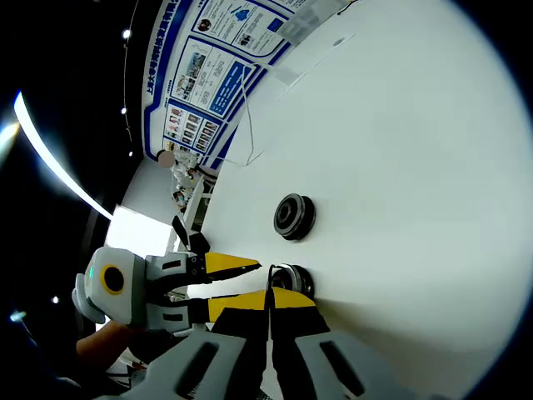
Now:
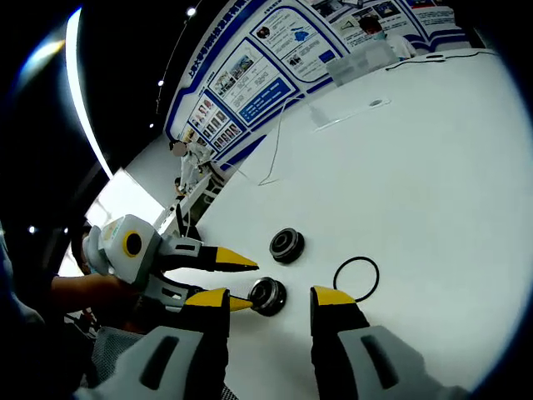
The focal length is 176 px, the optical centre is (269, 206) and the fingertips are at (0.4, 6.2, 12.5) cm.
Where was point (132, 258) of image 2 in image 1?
[117, 295]
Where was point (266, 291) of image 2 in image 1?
[286, 282]
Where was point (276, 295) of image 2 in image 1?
[299, 284]
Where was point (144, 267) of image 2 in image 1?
[136, 299]
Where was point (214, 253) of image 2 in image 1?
[203, 263]
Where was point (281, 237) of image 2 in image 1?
[283, 208]
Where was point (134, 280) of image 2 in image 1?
[131, 317]
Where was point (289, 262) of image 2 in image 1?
[303, 236]
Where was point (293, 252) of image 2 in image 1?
[304, 221]
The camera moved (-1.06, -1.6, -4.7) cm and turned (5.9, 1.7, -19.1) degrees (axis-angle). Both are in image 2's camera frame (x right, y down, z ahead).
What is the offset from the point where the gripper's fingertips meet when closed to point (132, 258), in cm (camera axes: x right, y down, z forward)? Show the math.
Match in image 1: (117, 295)
Lens distortion: too large to triangulate
Depth by eye ≈ 13.3 cm
Right of the camera ≈ -14.1 cm
Down from the camera ≈ 5.4 cm
Offset = (right, down, depth) - fingertips = (-14.1, 5.4, 13.3) - (0.4, 6.2, 12.5) = (-14.5, -0.8, 0.8) cm
Is that point where the fingertips would close? no
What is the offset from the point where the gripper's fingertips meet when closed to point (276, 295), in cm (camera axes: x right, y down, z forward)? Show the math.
Match in image 1: (299, 284)
Lens distortion: too large to triangulate
Depth by eye ≈ 16.2 cm
Right of the camera ≈ 0.7 cm
Down from the camera ≈ 9.0 cm
Offset = (right, down, depth) - fingertips = (0.7, 9.0, 16.2) - (0.4, 6.2, 12.5) = (0.3, 2.8, 3.7) cm
Is that point where the fingertips would close? no
